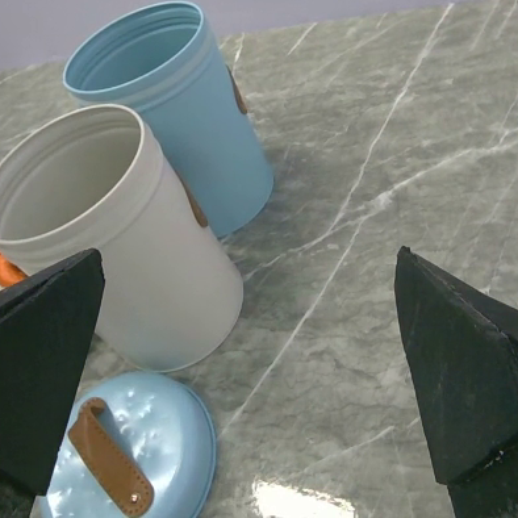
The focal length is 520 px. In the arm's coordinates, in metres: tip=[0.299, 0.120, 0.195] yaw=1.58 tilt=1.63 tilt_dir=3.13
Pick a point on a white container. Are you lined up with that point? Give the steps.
White container: at (88, 183)
Spot straight below the gripper: (369, 462)
Gap right in the picture ≈ -0.147 m
Gap up in the picture ≈ 0.156 m
Picture right, in the arm's axes = (cos(yaw), sin(yaw)) = (cos(1.58), sin(1.58)) = (-0.009, 1.000)
Picture up, in the arm's axes = (-sin(yaw), cos(yaw)) = (-1.000, -0.009)
Move = gap right · picture right + gap up · picture up = -0.147 · (-0.009, 1.000) + 0.156 · (-1.000, -0.009) = (-0.155, -0.148) m
Goal = tip + move = (0.299, 0.120) + (-0.155, -0.148) = (0.144, -0.028) m
Distance to move = √((-0.155)² + (-0.148)²) = 0.214 m
Lined up (within 0.02 m)? 0.214 ≥ 0.02, so no
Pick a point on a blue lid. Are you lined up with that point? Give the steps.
Blue lid: at (155, 418)
Spot straight below the gripper: (369, 462)
Gap right in the picture ≈ -0.119 m
Gap up in the picture ≈ 0.027 m
Picture right, in the arm's axes = (cos(yaw), sin(yaw)) = (cos(1.58), sin(1.58)) = (-0.009, 1.000)
Picture up, in the arm's axes = (-sin(yaw), cos(yaw)) = (-1.000, -0.009)
Move = gap right · picture right + gap up · picture up = -0.119 · (-0.009, 1.000) + 0.027 · (-1.000, -0.009) = (-0.026, -0.119) m
Goal = tip + move = (0.299, 0.120) + (-0.026, -0.119) = (0.273, 0.001) m
Distance to move = √((-0.026)² + (-0.119)²) = 0.122 m
Lined up (within 0.02 m)? 0.122 ≥ 0.02, so no
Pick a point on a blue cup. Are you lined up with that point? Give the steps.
Blue cup: at (129, 61)
Spot straight below the gripper: (369, 462)
Gap right in the picture ≈ -0.127 m
Gap up in the picture ≈ 0.265 m
Picture right, in the arm's axes = (cos(yaw), sin(yaw)) = (cos(1.58), sin(1.58)) = (-0.009, 1.000)
Picture up, in the arm's axes = (-sin(yaw), cos(yaw)) = (-1.000, -0.009)
Move = gap right · picture right + gap up · picture up = -0.127 · (-0.009, 1.000) + 0.265 · (-1.000, -0.009) = (-0.264, -0.129) m
Goal = tip + move = (0.299, 0.120) + (-0.264, -0.129) = (0.035, -0.009) m
Distance to move = √((-0.264)² + (-0.129)²) = 0.294 m
Lined up (within 0.02 m)? 0.294 ≥ 0.02, so no
